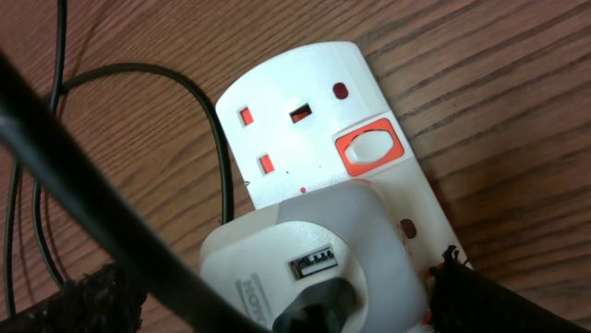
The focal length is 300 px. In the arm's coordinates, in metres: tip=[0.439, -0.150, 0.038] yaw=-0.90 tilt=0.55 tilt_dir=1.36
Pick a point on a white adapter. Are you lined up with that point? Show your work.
White adapter: pixel (314, 241)
Going straight down, the gripper lands at: (292, 275)
Offset right in the image ≈ 0.010 m
Offset up in the image ≈ 0.015 m
Image right, in the arm's axes = (cos(yaw), sin(yaw)) = (cos(-0.90), sin(-0.90)) = (0.622, -0.783)
Image up, in the arm's axes = (-sin(yaw), cos(yaw)) = (0.783, 0.622)
Move = offset right × image right + offset up × image up = 0.010 × (0.622, -0.783) + 0.015 × (0.783, 0.622) = (0.018, 0.001) m
Target = tip + move = (0.439, -0.150) + (0.018, 0.001) = (0.457, -0.149) m
Distance to move = √(0.018² + 0.001²) = 0.018 m
Lined up (within 0.02 m)? 0.018 < 0.02, so yes
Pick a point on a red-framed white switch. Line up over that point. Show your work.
Red-framed white switch: pixel (370, 151)
Going straight down, the gripper lands at: (292, 275)
Offset right in the image ≈ 0.020 m
Offset up in the image ≈ 0.040 m
Image right, in the arm's axes = (cos(yaw), sin(yaw)) = (cos(-0.90), sin(-0.90)) = (0.622, -0.783)
Image up, in the arm's axes = (-sin(yaw), cos(yaw)) = (0.783, 0.622)
Move = offset right × image right + offset up × image up = 0.020 × (0.622, -0.783) + 0.040 × (0.783, 0.622) = (0.044, 0.009) m
Target = tip + move = (0.439, -0.150) + (0.044, 0.009) = (0.483, -0.141) m
Distance to move = √(0.044² + 0.009²) = 0.045 m
Lined up before moving (within 0.02 m)? 0.045 ≥ 0.02, so no
